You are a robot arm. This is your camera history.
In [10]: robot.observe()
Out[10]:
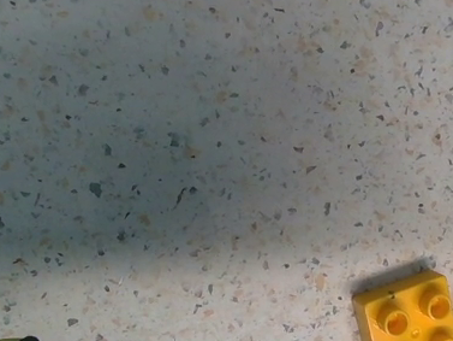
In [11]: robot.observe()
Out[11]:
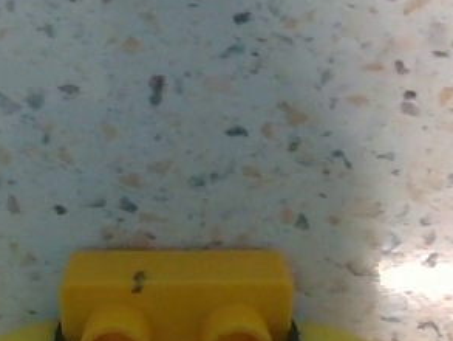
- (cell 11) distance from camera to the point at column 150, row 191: 8.8 cm
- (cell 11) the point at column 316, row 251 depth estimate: 9.3 cm
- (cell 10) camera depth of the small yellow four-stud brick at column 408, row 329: 14.4 cm
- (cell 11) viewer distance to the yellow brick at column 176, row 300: 8.2 cm
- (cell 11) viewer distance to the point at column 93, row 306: 8.1 cm
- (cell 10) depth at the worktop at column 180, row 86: 14.4 cm
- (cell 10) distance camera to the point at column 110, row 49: 14.1 cm
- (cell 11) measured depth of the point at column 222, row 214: 9.0 cm
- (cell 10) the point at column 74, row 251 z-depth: 14.0 cm
